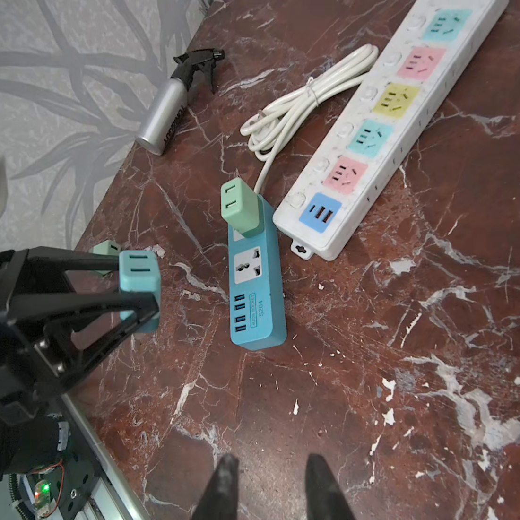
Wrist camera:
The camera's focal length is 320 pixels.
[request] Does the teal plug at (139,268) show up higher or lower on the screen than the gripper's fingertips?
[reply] Higher.
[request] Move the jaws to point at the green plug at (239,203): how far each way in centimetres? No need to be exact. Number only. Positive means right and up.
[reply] (-2, 1)
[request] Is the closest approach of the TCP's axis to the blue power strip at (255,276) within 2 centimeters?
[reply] No.
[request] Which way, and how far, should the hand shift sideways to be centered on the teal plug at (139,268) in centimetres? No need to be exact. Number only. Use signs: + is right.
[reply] -9
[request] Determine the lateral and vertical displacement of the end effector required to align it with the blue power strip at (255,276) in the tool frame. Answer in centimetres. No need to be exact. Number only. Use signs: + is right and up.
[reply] (-1, -6)
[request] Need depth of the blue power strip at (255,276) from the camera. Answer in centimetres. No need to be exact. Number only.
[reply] 34
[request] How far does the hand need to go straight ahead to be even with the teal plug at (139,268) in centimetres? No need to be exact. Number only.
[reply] 14
